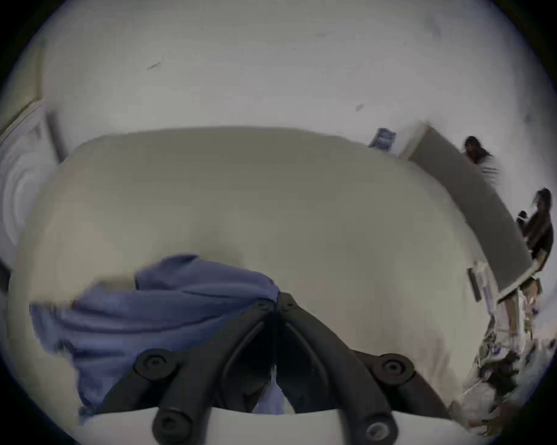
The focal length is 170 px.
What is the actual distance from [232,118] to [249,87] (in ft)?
0.50

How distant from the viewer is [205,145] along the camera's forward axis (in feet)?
1.57

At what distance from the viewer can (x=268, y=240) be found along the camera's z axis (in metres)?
0.30

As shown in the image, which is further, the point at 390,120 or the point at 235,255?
the point at 390,120

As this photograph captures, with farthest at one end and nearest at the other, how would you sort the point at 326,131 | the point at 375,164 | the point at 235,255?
the point at 326,131 > the point at 375,164 > the point at 235,255

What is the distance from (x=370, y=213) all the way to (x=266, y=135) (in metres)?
0.47

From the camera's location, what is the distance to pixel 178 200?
1.027 feet

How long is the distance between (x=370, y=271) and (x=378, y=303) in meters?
0.07

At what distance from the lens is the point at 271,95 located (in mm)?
607

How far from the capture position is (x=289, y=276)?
269 mm

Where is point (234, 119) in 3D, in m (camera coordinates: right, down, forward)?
(-0.192, -0.449, 0.648)

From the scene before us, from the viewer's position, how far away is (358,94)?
0.66 metres

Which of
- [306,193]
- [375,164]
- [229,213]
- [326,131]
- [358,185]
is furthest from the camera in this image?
[326,131]

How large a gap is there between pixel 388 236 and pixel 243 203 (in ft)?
1.22

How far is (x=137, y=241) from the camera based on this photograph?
235mm

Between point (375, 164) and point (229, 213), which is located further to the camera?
point (375, 164)

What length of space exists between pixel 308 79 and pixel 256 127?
1.058ft

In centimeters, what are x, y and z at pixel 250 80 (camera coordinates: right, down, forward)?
(-11.1, -57.3, 53.3)

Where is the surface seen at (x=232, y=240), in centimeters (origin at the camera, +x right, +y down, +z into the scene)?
(-7.9, 3.1, 28.7)

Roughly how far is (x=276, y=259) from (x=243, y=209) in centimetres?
12.2

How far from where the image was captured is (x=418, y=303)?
0.923 ft

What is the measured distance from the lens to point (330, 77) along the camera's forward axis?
575 millimetres

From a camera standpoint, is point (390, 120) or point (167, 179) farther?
point (390, 120)
